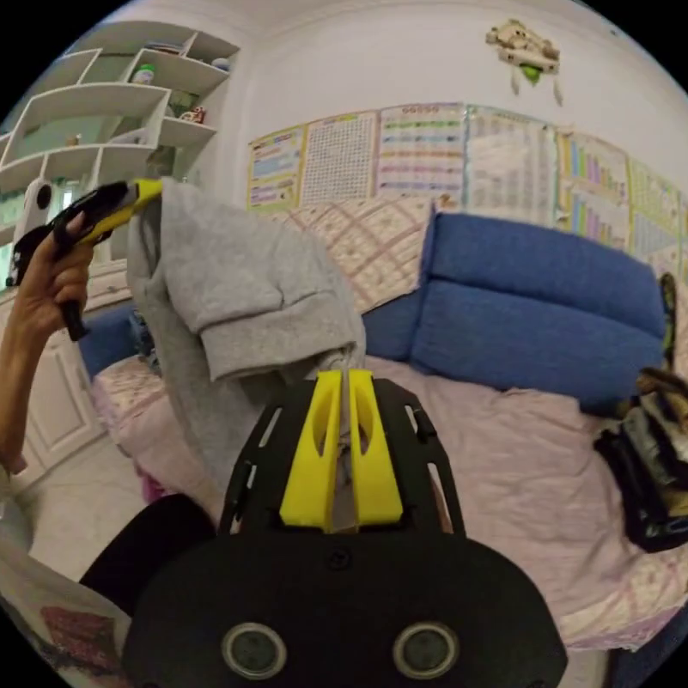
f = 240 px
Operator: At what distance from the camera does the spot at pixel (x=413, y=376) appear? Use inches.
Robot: From the viewpoint of this photo, the spot at pixel (x=413, y=376) is 42.1 in away.
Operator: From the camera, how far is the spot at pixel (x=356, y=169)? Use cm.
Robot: The spot at pixel (x=356, y=169) lies at roughly 160.7 cm from the camera.
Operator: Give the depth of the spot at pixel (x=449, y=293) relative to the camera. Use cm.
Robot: From the lens, the spot at pixel (x=449, y=293) is about 104.9 cm away.
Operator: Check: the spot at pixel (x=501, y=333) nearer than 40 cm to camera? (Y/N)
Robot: N.
